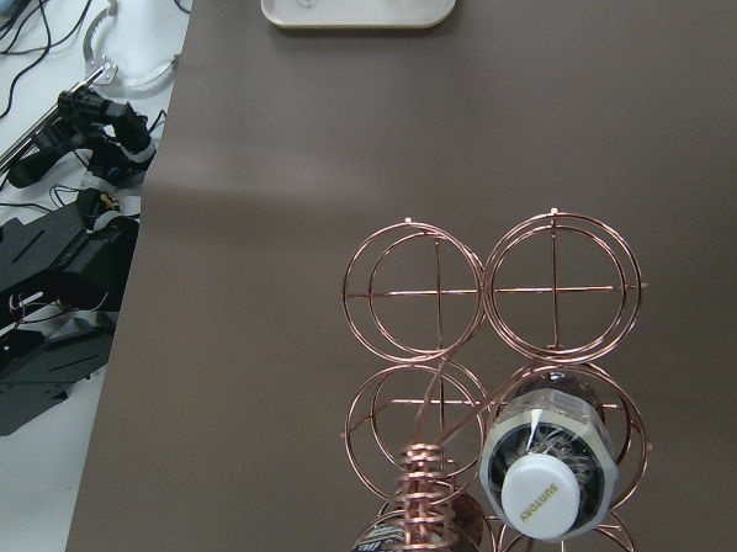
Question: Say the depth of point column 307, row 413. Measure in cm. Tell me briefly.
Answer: I'd say 56.5 centimetres.

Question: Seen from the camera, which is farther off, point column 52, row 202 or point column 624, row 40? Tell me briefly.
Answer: Point column 52, row 202 is farther.

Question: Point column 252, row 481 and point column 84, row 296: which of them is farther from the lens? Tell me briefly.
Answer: Point column 84, row 296 is deeper.

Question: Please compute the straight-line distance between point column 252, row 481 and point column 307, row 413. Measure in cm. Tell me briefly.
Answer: I get 8.6 centimetres.

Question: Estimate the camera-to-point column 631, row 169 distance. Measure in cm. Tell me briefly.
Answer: 54.2 centimetres, roughly.

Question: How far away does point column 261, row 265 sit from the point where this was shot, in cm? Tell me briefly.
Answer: It's 60.4 centimetres away.

